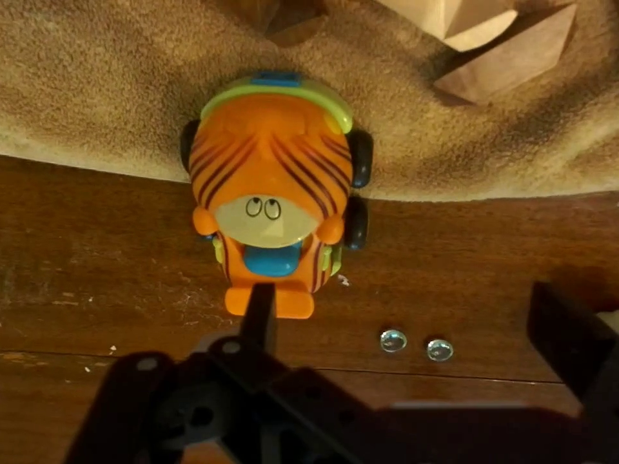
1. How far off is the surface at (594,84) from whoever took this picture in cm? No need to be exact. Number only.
22
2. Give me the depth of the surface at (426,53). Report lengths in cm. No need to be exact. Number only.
22
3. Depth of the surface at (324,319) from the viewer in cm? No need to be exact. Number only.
33
